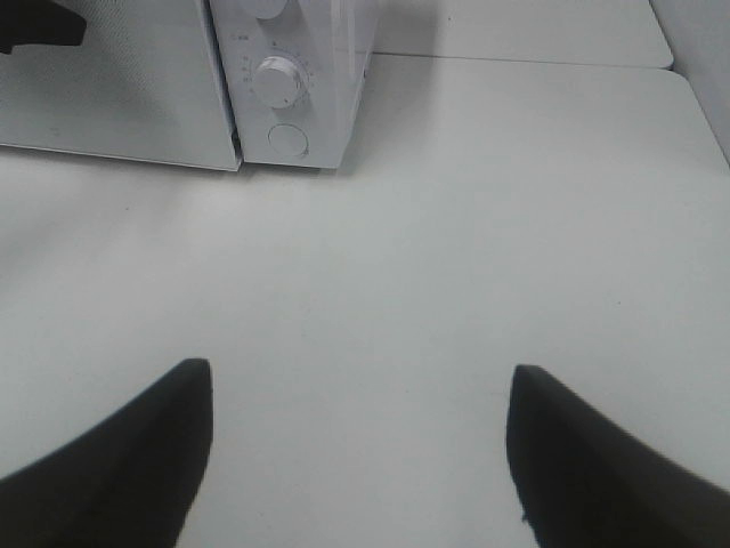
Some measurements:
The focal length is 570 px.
Comparing the microwave at 309,69 and pixel 464,444, the more distant object is the microwave at 309,69.
Between pixel 80,521 and pixel 451,18, the object deeper in the scene is pixel 451,18.
For pixel 146,385 versus pixel 378,263, closer to the camera is pixel 146,385.
Measured in 3D, the distance from pixel 464,444 to the microwave at 309,69 is 0.293 m.
Measured from the camera, pixel 200,19 is 0.419 m away.
The camera is separated from pixel 341,284 by 0.448 m.
